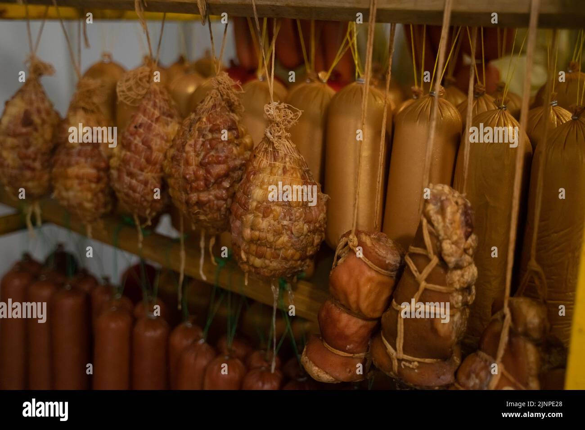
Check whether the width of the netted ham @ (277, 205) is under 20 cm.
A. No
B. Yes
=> B.
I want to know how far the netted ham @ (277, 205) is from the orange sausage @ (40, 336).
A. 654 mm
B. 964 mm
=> A.
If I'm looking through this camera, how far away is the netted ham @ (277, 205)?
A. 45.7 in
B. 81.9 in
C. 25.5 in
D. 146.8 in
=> A.
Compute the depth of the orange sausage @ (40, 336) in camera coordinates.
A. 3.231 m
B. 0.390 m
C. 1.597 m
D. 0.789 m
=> C.
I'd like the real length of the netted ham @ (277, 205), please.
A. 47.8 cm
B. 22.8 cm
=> B.
